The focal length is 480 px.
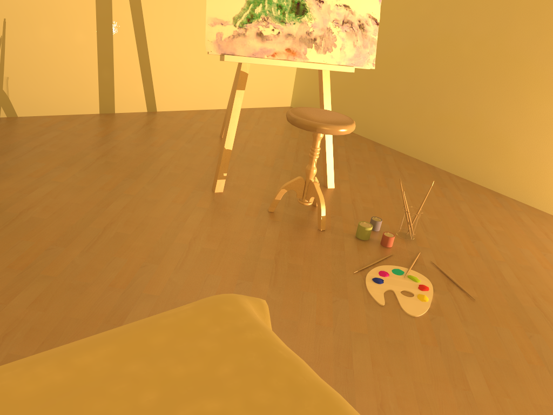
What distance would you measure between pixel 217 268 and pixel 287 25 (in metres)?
1.38

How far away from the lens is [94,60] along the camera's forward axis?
3.54m

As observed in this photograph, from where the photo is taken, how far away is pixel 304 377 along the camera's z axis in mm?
911

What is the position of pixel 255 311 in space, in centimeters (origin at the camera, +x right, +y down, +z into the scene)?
(-5, 25, 114)

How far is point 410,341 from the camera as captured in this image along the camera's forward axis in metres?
1.75

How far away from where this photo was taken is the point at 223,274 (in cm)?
196

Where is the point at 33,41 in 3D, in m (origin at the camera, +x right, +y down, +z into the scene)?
(-1.64, -1.12, 3.23)

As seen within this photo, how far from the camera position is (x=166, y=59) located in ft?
12.8

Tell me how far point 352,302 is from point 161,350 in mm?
1126

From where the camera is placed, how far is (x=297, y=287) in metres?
1.96

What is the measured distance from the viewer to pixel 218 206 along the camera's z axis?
2.54 metres

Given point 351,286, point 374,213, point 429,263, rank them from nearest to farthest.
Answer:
point 351,286, point 429,263, point 374,213

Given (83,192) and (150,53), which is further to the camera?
(150,53)

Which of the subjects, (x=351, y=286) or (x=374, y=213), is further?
(x=374, y=213)

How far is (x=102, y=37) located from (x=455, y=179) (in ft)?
9.22

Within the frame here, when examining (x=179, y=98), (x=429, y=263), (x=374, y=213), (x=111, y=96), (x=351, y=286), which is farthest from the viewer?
(x=179, y=98)

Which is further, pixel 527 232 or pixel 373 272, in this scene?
pixel 527 232

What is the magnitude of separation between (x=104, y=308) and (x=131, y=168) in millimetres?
1323

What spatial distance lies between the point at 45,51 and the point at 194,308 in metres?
2.96

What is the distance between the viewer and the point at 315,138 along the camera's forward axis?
2403 millimetres

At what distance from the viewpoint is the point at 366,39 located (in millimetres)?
2792

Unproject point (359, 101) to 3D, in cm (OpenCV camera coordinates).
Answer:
(74, -94, 428)

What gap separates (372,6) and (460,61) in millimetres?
1092
